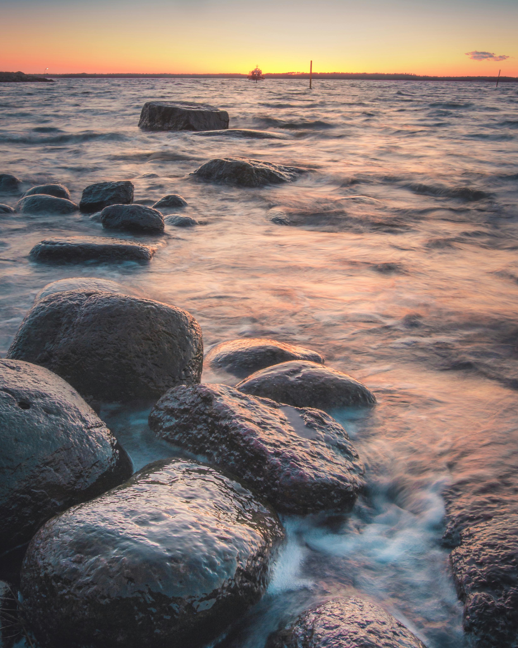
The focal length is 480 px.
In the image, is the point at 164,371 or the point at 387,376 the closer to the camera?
the point at 164,371

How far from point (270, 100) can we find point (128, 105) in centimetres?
881

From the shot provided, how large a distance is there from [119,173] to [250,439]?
852 cm

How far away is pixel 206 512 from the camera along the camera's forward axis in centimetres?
157

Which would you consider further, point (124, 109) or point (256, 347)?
point (124, 109)

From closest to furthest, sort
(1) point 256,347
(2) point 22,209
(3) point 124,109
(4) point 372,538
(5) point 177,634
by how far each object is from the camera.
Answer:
(5) point 177,634, (4) point 372,538, (1) point 256,347, (2) point 22,209, (3) point 124,109

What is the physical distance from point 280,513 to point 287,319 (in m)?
2.03

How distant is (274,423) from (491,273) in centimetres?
359

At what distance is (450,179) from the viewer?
29.2 feet

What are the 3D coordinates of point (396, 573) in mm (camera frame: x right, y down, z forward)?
(489, 889, 1721)

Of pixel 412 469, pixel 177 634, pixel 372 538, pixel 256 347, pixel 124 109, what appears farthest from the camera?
pixel 124 109

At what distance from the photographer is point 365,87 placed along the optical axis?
58.2 m

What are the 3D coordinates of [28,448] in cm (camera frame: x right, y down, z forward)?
(-81, 44, 170)

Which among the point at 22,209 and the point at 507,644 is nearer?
the point at 507,644

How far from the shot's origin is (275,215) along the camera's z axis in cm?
677

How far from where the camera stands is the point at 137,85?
5236cm

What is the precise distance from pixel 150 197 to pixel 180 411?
614cm

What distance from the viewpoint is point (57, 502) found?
1.75 metres

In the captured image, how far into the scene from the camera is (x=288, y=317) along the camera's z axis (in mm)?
3762

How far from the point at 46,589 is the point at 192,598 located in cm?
41

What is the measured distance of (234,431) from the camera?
79.3 inches

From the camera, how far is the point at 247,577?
1.49 metres

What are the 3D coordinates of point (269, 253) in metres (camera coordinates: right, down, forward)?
(0.11, -0.77, 5.25)
